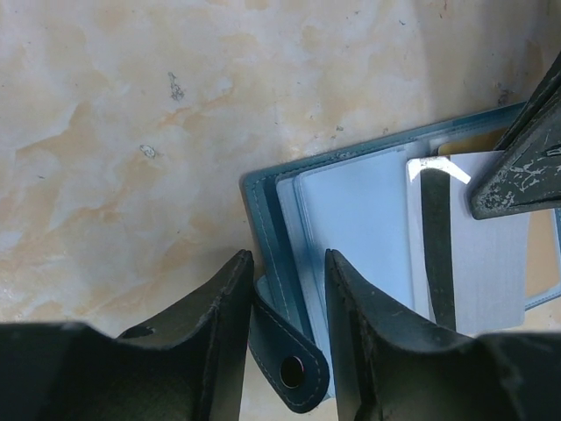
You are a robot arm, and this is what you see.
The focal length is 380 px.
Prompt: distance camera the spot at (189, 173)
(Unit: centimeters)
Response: 14.5

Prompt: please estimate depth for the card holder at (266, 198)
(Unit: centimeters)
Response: 15.1

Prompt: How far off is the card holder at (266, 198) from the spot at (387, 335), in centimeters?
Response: 9.0

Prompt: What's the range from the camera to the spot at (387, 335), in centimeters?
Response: 6.9

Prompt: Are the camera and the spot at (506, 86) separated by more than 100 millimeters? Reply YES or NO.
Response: YES

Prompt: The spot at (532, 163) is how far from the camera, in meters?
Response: 0.146

